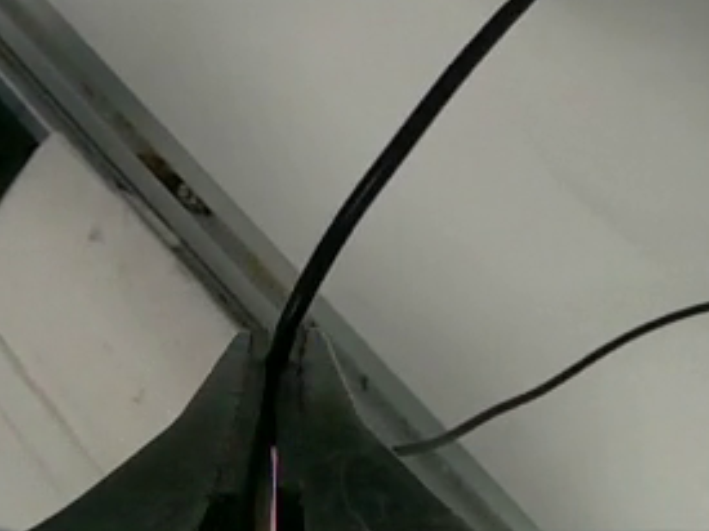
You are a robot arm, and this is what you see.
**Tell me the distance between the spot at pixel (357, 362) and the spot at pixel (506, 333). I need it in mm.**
56

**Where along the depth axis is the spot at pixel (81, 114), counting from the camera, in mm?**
421

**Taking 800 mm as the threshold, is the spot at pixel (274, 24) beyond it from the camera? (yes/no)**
no

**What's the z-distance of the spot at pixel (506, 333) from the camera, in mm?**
345

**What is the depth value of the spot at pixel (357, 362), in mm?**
369

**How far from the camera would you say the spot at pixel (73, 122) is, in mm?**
422

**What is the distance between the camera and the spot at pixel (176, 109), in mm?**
400

